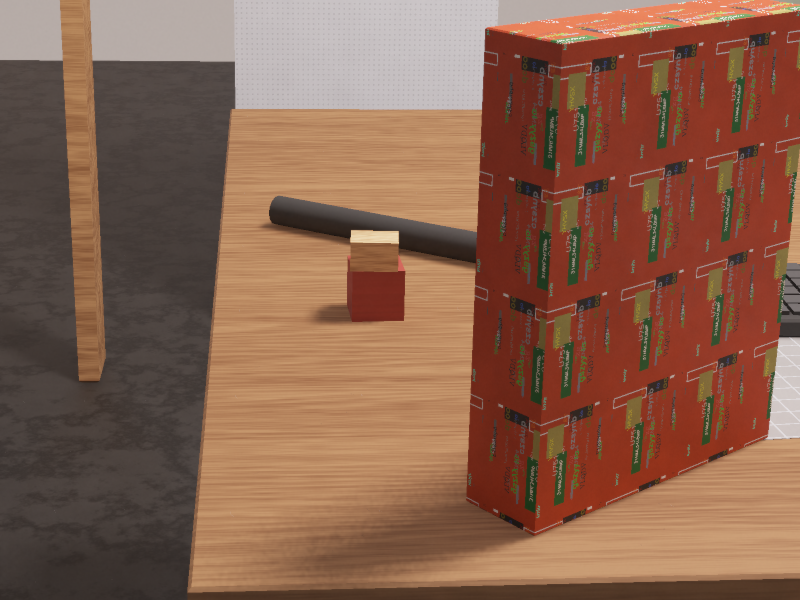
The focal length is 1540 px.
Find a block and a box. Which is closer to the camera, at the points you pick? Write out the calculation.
Block: at (376, 295), depth ≈ 110.0 cm
Box: at (628, 249), depth ≈ 79.1 cm
Depths: 79.1 < 110.0
Closer to the camera: box
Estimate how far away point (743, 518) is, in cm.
83.0
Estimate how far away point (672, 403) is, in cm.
85.3
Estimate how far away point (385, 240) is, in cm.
109.2
